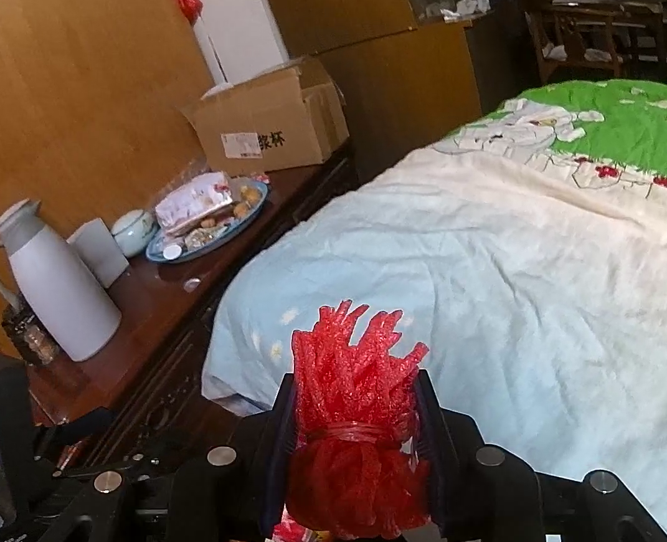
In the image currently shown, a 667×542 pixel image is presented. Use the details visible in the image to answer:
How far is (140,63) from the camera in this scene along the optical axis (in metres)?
0.911

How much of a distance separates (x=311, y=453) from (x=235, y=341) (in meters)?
0.335

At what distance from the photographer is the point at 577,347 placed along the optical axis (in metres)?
0.206

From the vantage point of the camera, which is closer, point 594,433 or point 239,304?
point 594,433

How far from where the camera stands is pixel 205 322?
0.665m

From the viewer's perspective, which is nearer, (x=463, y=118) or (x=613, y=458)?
(x=613, y=458)

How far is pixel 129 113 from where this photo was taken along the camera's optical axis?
0.911 m

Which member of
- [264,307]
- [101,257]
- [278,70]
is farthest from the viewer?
[278,70]

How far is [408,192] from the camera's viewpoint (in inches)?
16.90

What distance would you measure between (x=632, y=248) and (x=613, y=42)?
5.471ft

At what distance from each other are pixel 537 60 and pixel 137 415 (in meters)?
2.066

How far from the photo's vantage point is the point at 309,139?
35.90 inches

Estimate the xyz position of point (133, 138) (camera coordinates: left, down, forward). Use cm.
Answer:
(56.9, -37.7, 93.6)

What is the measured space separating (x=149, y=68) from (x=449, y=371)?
3.819ft

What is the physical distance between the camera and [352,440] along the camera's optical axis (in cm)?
9.7

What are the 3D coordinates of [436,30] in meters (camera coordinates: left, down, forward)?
(-0.248, -0.610, 0.807)

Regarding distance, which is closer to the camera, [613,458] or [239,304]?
[613,458]

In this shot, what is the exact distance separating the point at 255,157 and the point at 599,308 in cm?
93.2

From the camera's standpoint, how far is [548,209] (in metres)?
0.322

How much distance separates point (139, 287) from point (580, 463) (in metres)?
0.801

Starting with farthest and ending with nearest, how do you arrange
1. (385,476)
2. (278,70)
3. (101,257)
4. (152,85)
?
(152,85) > (278,70) > (101,257) > (385,476)

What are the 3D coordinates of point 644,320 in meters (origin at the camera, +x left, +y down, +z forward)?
(-0.210, 0.032, 0.196)

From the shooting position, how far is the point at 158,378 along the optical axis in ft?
1.878
